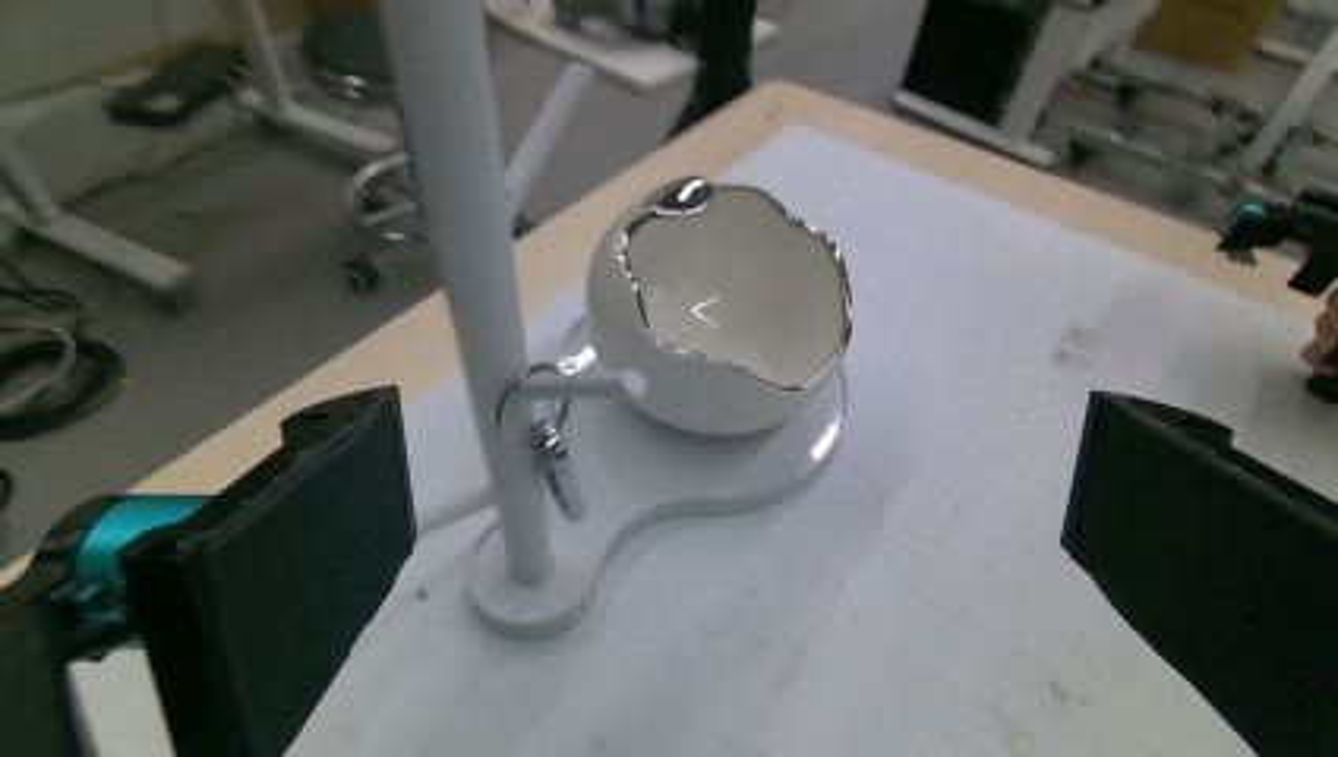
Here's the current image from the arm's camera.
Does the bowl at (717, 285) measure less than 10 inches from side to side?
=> yes
